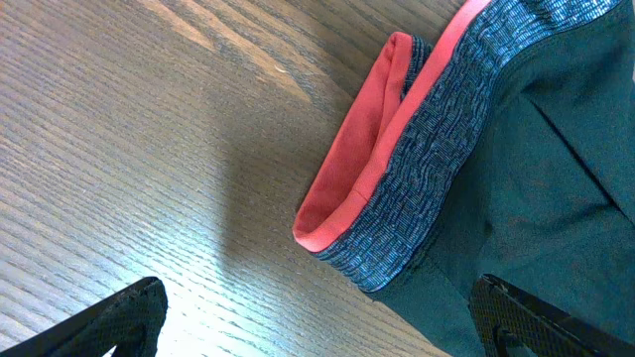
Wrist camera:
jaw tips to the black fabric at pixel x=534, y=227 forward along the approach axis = 9 centimetres
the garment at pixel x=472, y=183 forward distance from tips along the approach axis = 10 centimetres
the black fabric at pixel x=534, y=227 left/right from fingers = right by 13 centimetres
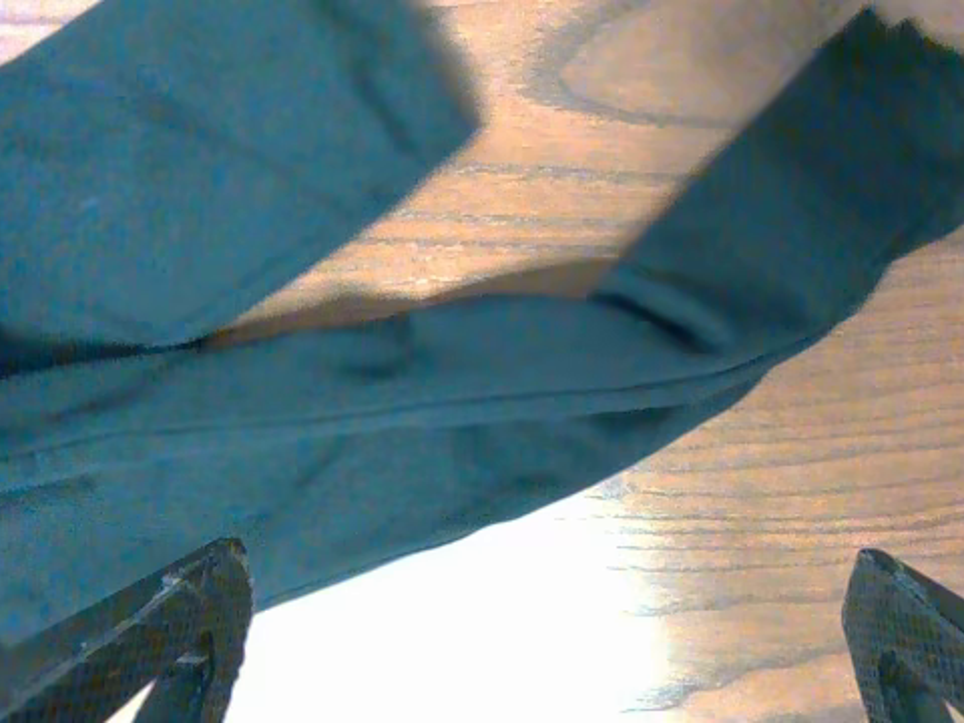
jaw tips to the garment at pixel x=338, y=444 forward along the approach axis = 15 centimetres
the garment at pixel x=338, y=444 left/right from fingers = left by 8 centimetres
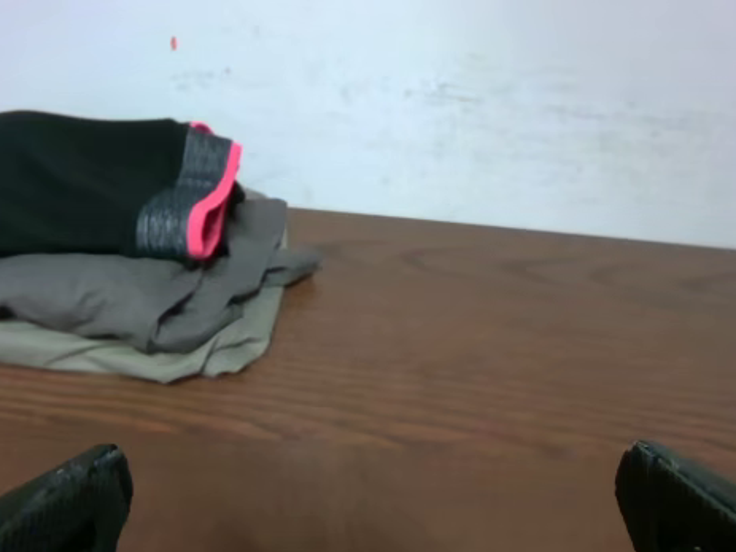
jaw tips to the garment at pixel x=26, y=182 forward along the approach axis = 30 centimetres
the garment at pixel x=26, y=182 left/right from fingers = left by 26 centimetres
